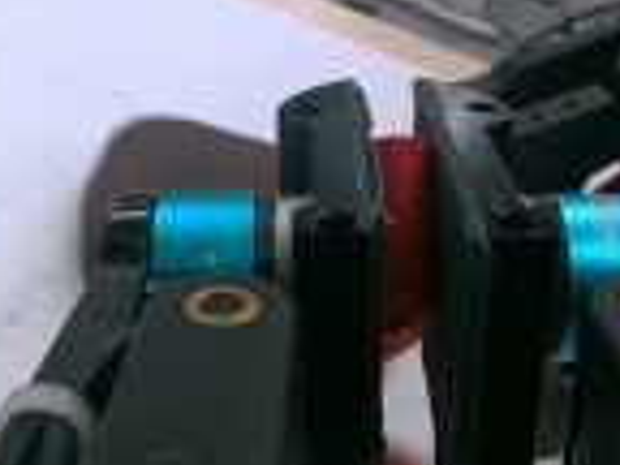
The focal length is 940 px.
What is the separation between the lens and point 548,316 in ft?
0.29

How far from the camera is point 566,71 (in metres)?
0.24

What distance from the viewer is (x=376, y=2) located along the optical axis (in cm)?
281.9

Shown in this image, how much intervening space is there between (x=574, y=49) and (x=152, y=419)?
0.660ft

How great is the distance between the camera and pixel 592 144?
0.783 feet

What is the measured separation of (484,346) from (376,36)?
1.910ft

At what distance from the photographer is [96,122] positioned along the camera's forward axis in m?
0.42

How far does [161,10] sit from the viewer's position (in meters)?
0.56

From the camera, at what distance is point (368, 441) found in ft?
0.30

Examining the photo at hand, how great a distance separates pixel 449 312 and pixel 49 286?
0.24m

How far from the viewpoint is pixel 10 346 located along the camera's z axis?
0.29 metres

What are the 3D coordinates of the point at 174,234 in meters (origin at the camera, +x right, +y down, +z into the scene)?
(-0.013, 0.000, 0.092)

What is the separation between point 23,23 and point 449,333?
43.9cm

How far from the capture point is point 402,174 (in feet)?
0.35

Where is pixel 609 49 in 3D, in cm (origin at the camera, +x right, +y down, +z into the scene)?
(7.7, -4.7, 23.8)

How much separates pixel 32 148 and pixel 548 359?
0.33 meters

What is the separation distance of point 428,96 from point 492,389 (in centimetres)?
4.9

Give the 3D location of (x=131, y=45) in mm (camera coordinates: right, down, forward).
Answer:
(-97, -102, 499)
